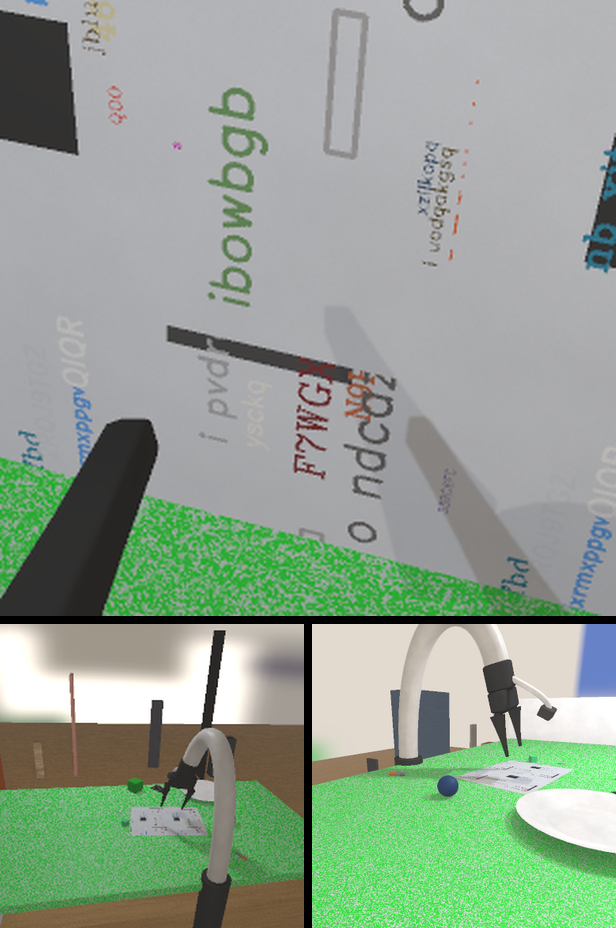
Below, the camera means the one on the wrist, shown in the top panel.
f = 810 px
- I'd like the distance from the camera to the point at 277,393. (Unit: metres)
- 0.206 metres.
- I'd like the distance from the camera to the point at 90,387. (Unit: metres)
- 0.227 metres.
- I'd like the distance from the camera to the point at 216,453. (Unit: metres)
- 0.224 metres.
